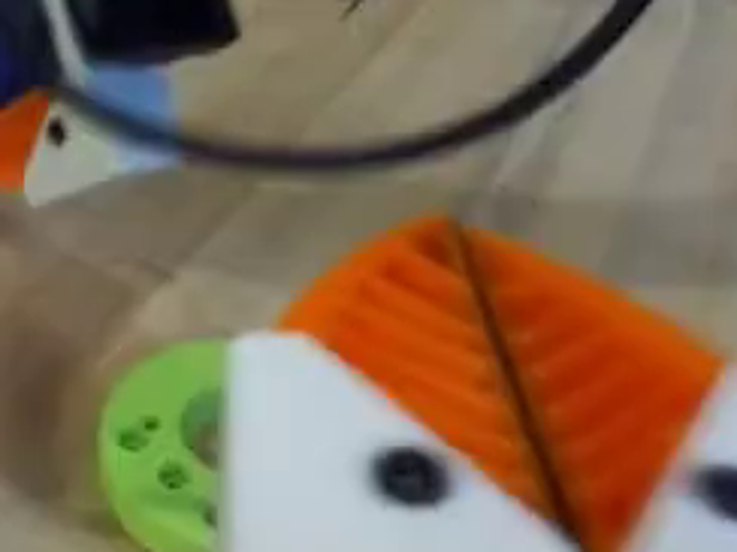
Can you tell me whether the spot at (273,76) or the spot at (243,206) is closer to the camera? The spot at (243,206) is closest.
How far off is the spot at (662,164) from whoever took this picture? About 57.8 centimetres.
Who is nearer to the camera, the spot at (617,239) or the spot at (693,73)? The spot at (617,239) is the nearer one.
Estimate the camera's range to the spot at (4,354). Close to 38.7 centimetres.
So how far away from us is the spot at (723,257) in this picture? Approximately 52.3 centimetres.
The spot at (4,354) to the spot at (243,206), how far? Close to 13.7 centimetres.
